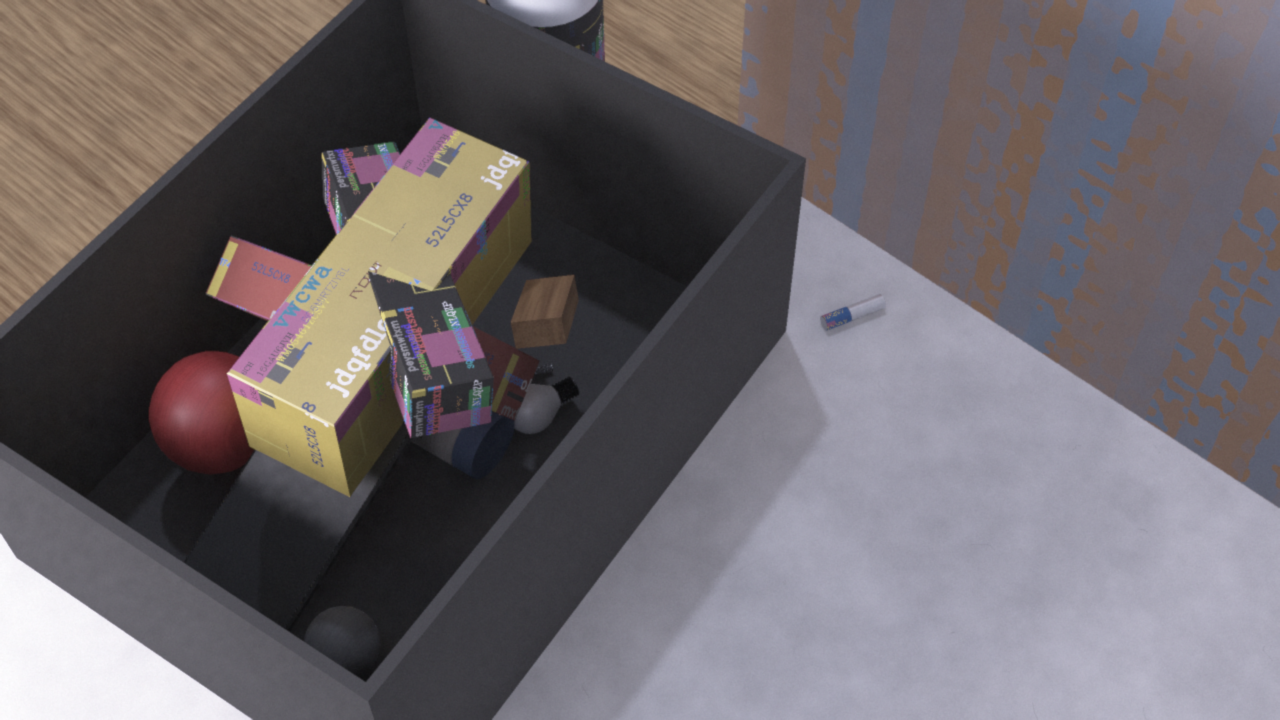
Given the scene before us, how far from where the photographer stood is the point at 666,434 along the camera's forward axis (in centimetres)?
99.0

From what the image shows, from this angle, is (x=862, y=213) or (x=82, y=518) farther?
(x=862, y=213)

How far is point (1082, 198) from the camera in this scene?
135.9cm

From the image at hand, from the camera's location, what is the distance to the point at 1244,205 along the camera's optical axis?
4.077 ft

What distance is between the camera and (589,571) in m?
0.986

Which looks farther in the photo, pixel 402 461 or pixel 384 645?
pixel 402 461

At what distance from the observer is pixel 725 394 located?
105.9 centimetres

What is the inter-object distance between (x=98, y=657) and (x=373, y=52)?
1.341 ft

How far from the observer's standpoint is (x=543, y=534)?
886 millimetres

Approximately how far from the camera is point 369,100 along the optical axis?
1106mm

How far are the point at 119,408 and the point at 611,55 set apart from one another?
4.816 ft

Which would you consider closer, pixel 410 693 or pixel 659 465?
pixel 410 693

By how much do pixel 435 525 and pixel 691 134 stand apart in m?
0.282

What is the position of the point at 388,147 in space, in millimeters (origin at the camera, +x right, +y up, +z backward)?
(-149, 126, -1005)

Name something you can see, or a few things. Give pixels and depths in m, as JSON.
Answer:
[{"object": "box", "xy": [333, 318], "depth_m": 0.911}, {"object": "battery", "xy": [853, 312], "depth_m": 1.109}]

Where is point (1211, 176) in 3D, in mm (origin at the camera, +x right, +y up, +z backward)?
(421, 135, -1247)

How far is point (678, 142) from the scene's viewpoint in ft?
3.349

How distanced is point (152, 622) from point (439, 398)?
21.0 centimetres
